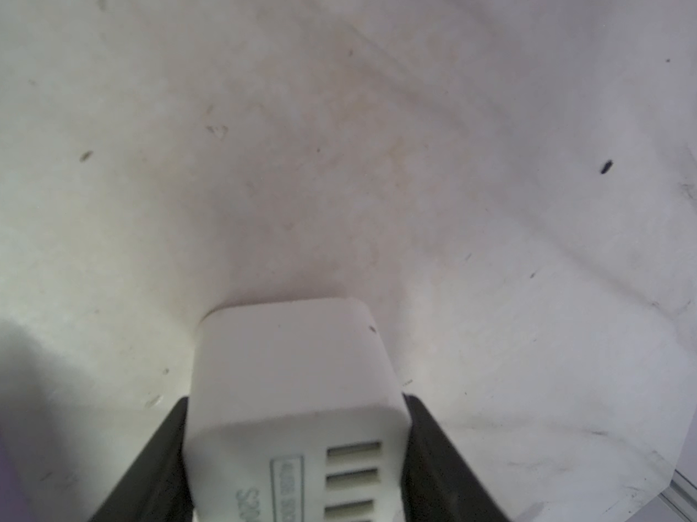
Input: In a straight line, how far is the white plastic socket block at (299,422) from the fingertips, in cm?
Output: About 2.5 centimetres.
